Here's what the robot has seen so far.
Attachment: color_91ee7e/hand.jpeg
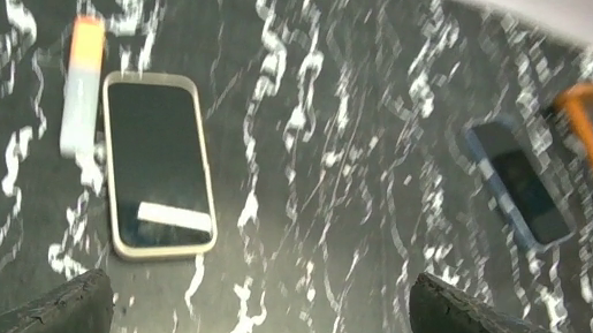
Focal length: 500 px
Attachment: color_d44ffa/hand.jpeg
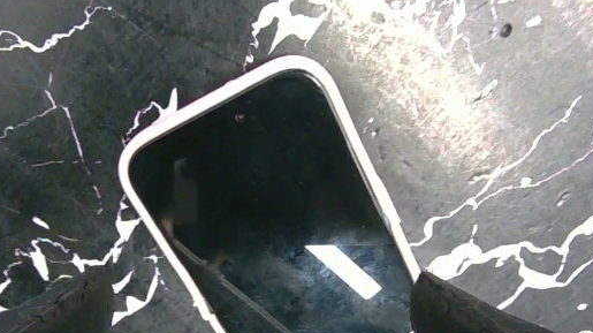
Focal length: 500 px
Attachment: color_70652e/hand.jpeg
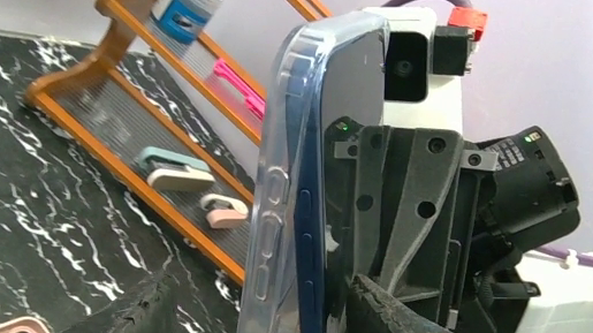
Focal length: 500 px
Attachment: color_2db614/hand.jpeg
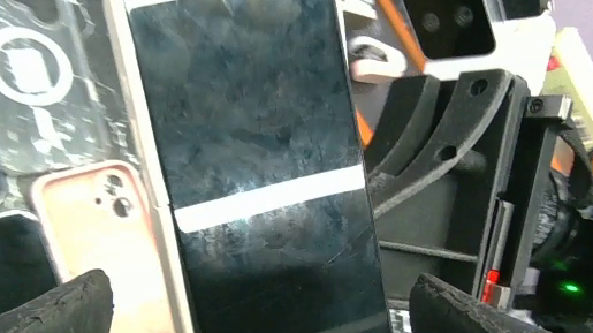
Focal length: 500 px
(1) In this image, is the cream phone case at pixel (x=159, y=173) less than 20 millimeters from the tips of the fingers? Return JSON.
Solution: {"answer": false}
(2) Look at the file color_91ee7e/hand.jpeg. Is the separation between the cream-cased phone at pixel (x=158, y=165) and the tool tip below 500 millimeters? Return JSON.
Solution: {"answer": true}
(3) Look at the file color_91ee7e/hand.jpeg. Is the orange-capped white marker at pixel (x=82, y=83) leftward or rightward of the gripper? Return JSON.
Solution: {"answer": "left"}
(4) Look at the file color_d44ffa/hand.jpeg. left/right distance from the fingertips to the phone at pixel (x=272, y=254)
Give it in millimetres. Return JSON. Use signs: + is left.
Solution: {"left_mm": -4}
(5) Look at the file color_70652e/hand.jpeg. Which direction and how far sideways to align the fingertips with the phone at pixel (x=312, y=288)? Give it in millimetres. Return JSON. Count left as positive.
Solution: {"left_mm": -15}
